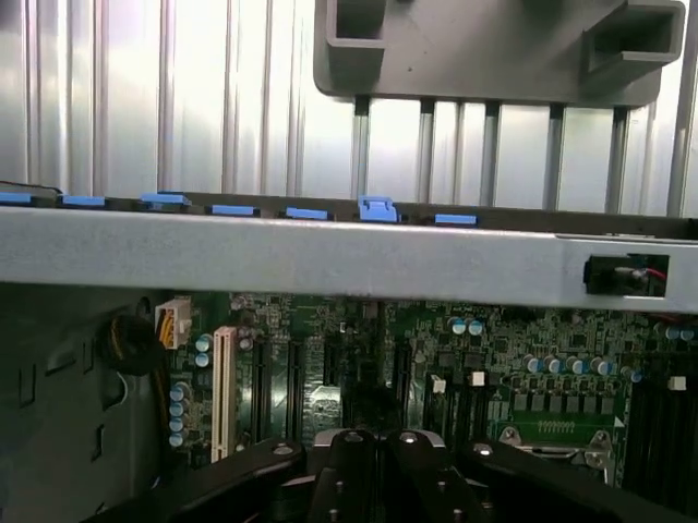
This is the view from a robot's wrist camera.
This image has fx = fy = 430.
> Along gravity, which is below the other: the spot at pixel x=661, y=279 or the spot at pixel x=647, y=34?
spot at pixel x=647, y=34
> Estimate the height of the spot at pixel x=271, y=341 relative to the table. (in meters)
0.018
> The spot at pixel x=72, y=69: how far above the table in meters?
0.000
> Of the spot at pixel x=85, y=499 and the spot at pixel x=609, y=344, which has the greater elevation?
spot at pixel x=85, y=499
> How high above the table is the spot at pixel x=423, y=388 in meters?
0.021
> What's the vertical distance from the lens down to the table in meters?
0.265
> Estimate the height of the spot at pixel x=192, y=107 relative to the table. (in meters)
0.000
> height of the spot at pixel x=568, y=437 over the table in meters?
0.021
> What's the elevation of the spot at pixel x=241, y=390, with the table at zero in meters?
0.019
